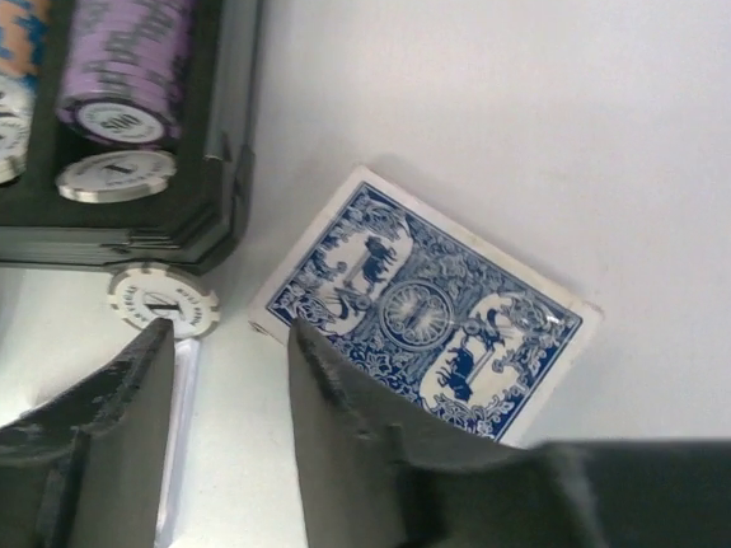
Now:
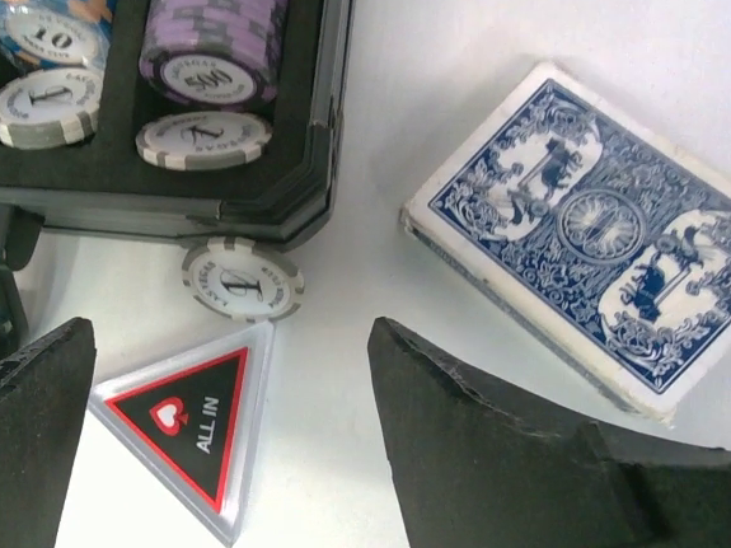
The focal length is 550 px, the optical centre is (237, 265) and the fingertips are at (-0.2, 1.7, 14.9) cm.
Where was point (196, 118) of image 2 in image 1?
[115, 157]
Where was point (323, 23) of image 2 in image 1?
[218, 71]
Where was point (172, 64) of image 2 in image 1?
[85, 110]
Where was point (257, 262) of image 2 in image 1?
[172, 283]
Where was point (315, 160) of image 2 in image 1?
[210, 192]
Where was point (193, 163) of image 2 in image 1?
[104, 196]
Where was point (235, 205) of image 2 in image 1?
[142, 232]
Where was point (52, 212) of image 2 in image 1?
out of view
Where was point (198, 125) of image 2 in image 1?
[116, 163]
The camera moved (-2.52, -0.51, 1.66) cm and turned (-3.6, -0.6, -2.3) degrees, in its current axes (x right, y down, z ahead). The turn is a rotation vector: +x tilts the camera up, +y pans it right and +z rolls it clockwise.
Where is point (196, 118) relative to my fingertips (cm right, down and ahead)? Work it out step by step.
In image 1: (115, 157)
Lens distortion: small
Without the rotation = (115, 157) rotated by (3.6, 0.6, 2.3) degrees = (124, 116)
Disparity in x = 124 − 196 = -72 px
Pixels from centre = 124 − 237 = -113 px
Depth = (focal length × move right − pixels from centre × move ahead) ÷ disparity = (550 × (-2.52) − (-113) × 1.66) ÷ (-72) = (-1386 − (-187.58)) ÷ (-72) = -1198.42 ÷ (-72) = 16.6 cm
Right of the camera = (x − centre x) × depth ÷ focal length = (196 − 237) × 16.6 ÷ 550 = -1.2 cm
Down from the camera = (y − centre y) × depth ÷ focal length = (118 − 265) × 16.6 ÷ 550 = -4.4 cm
From the fingertips = (right, down, depth) − fingertips = (-1.2, -4.4, 16.6) − (-0.2, 1.7, 14.9) = (-1.0, -6.1, 1.7) cm
Would closing now pinch that exact spot? no
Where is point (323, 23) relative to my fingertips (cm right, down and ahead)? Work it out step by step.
In image 1: (218, 71)
Lens distortion: small
Without the rotation = (218, 71) rotated by (3.6, 0.6, 2.3) degrees = (232, 31)
Disparity in x = 232 − 323 = -91 px
Pixels from centre = 232 − 237 = -5 px
Depth = (focal length × move right − pixels from centre × move ahead) ÷ disparity = (550 × (-2.52) − (-5) × 1.66) ÷ (-91) = (-1386 − (-8.3)) ÷ (-91) = -1377.7 ÷ (-91) = 15.1 cm
Right of the camera = (x − centre x) × depth ÷ focal length = (323 − 237) × 15.1 ÷ 550 = 2.4 cm
Down from the camera = (y − centre y) × depth ÷ focal length = (23 − 265) × 15.1 ÷ 550 = -6.6 cm
From the fingertips = (right, down, depth) − fingertips = (2.4, -6.6, 15.1) − (-0.2, 1.7, 14.9) = (2.6, -8.3, 0.2) cm
Would closing now pinch that exact spot? no
